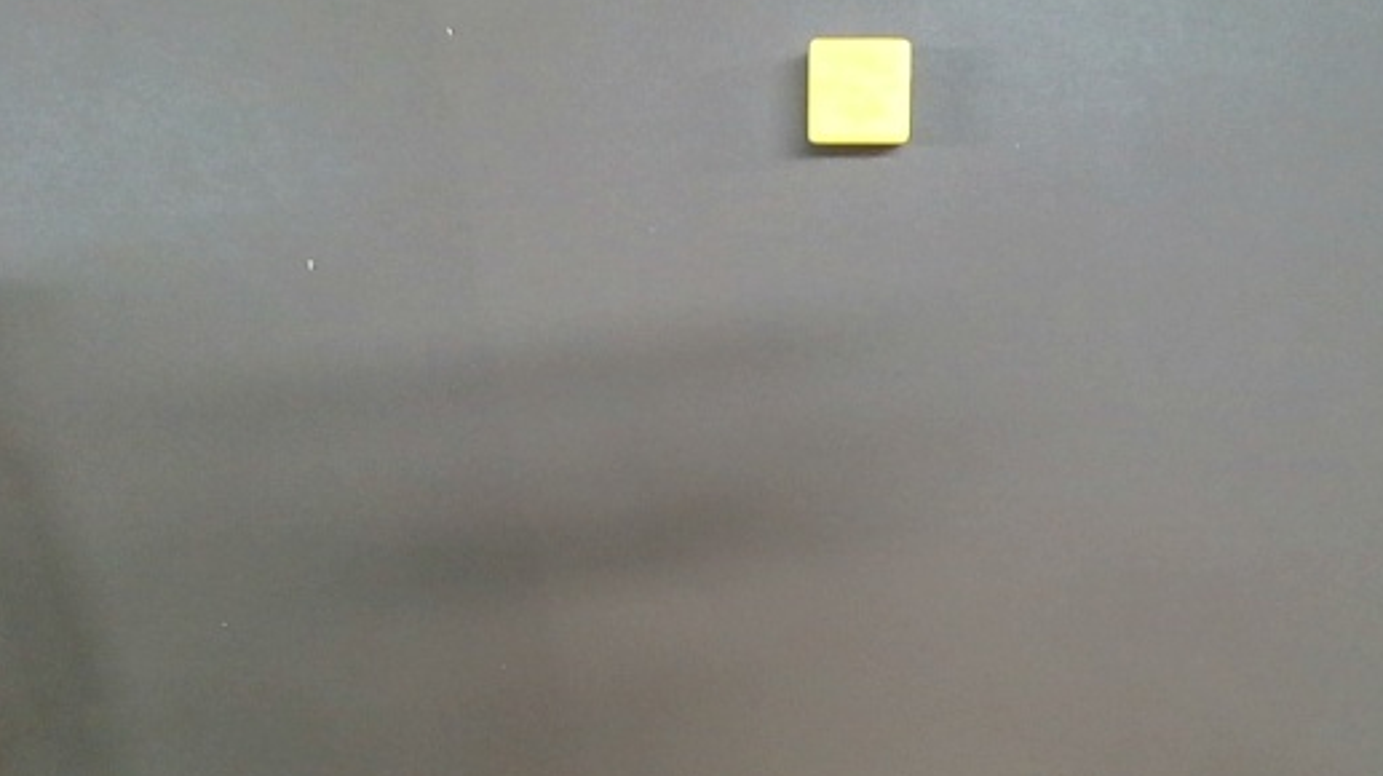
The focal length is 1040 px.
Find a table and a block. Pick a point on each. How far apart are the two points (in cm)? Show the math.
Table: at (1290, 456), depth ≈ 59.5 cm
Block: at (862, 92), depth ≈ 51.1 cm
Gap across the image ≈ 31.0 cm
Depth gap = 59.5 − 51.1 = 8.4 cm
Total distance = √(gap across the image² + depth gap²) = √(31.0² + 8.4²) = 32.1 cm
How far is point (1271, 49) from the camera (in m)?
0.541
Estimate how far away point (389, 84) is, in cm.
56.3
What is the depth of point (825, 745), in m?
0.654
